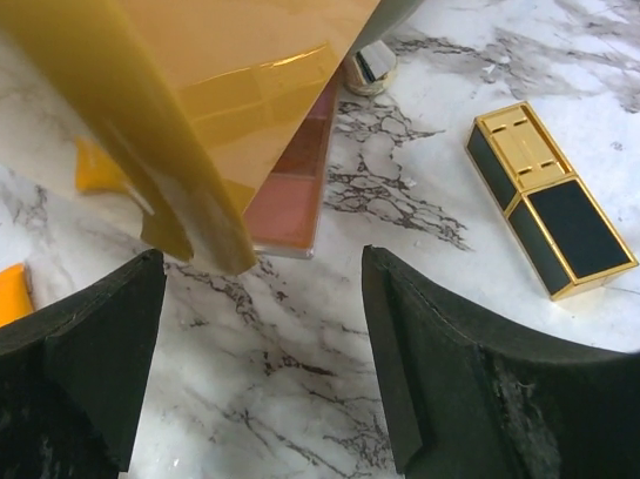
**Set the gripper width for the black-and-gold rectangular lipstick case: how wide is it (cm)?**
Close to 2.9 centimetres.

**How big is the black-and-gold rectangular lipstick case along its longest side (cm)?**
Roughly 7.6 centimetres at its longest.

